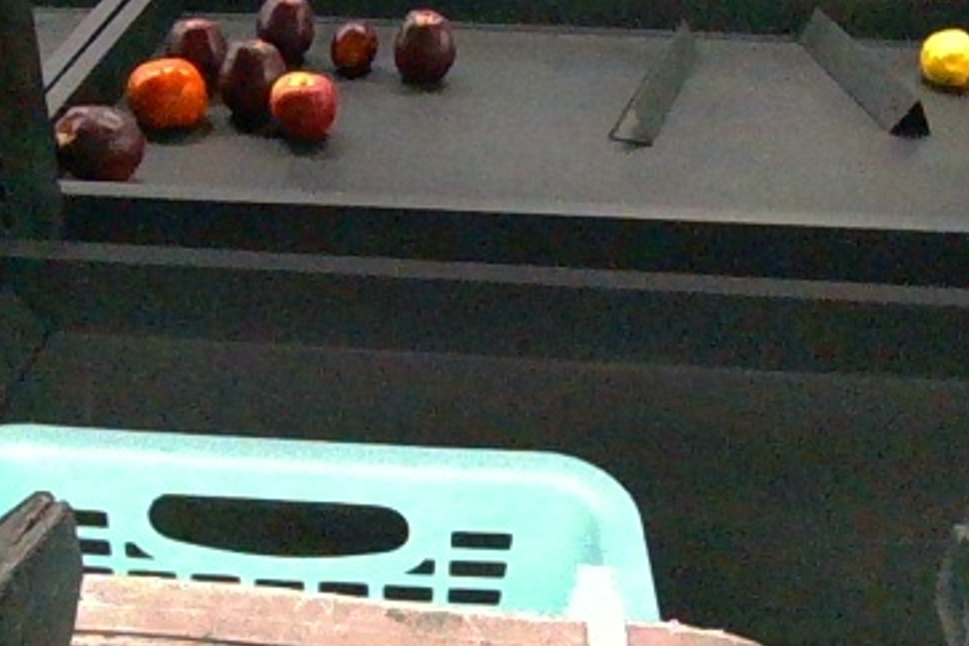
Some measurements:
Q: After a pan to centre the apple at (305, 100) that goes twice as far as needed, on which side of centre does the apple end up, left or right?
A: right
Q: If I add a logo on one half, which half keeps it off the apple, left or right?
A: right
